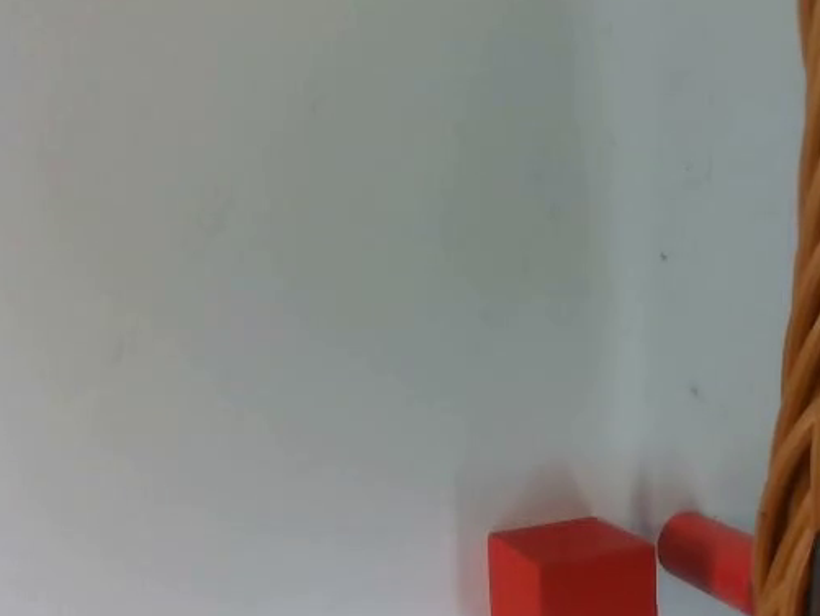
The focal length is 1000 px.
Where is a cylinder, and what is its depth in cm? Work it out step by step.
Location: (706, 554)
Endpoints: (697, 588), (728, 526)
Size in pixels = √((728 - 697)² + (588 - 526)²) = 69 px
Physical size ≈ 2.8 cm
Depth = focal length × physical size / size in pixels = 1000 × 2.8 / 69 = 40.6 cm
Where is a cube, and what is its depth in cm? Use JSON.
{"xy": [576, 598], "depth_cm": 36.4}
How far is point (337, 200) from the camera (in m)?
0.373
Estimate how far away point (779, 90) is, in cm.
45.4
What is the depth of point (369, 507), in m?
0.382
